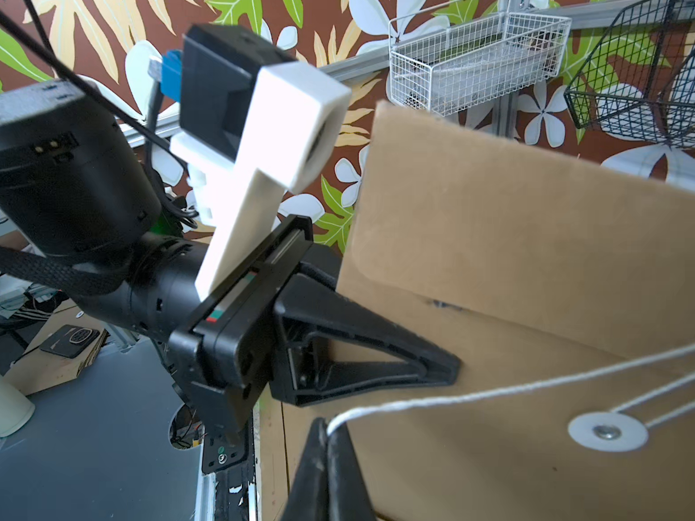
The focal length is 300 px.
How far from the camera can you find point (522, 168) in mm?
84

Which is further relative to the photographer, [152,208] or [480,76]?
[480,76]

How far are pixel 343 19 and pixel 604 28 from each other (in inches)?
16.74

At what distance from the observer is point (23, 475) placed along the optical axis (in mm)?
486

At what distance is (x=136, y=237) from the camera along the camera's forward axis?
14.0cm

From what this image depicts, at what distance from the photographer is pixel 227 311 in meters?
0.111

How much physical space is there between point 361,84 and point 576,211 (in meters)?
0.628

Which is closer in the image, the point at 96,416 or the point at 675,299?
the point at 675,299

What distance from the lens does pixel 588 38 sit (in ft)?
1.782

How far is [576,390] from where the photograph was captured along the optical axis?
0.400 ft

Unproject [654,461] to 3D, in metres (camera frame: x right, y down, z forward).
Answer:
(0.125, 0.077, 0.133)

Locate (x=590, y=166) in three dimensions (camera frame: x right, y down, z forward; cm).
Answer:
(6.0, -2.2, 8.0)

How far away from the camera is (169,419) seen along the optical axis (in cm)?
52.3

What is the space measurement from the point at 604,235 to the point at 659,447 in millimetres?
101

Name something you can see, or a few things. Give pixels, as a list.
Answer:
- white string (503, 391)

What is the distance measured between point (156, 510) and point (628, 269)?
0.589m

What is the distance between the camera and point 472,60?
2.033 ft

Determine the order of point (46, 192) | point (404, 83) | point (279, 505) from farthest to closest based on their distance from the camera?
point (404, 83), point (279, 505), point (46, 192)
